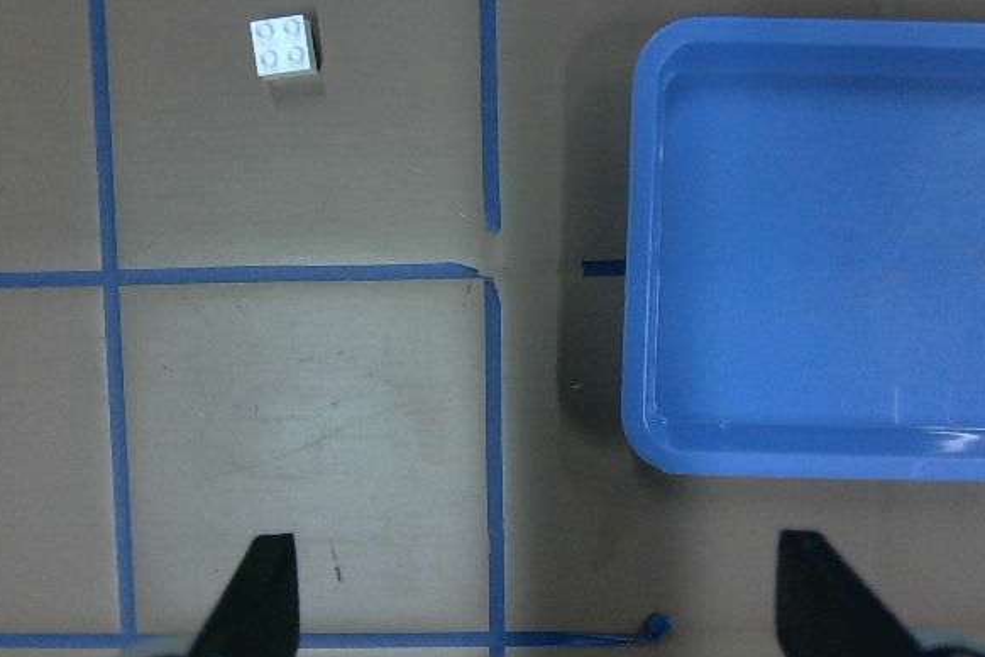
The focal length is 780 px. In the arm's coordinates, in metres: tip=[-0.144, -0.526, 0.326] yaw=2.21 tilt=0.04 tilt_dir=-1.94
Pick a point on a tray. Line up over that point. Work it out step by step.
Tray: at (833, 246)
Going straight down, the gripper lands at: (511, 312)
Error right in the picture ≈ 0.198 m
Error up in the picture ≈ 0.040 m
Picture right, in the arm's axes = (cos(yaw), sin(yaw)) = (cos(2.21), sin(2.21)) = (-0.597, 0.803)
Picture up, in the arm's axes = (-sin(yaw), cos(yaw)) = (-0.803, -0.597)
Move = error right × picture right + error up × picture up = 0.198 × (-0.597, 0.803) + 0.040 × (-0.803, -0.597) = (-0.150, 0.135) m
Target = tip + move = (-0.144, -0.526) + (-0.150, 0.135) = (-0.294, -0.391) m
Distance to move = √((-0.150)² + 0.135²) = 0.202 m
Lined up before moving (within 0.02 m)? 0.202 ≥ 0.02, so no
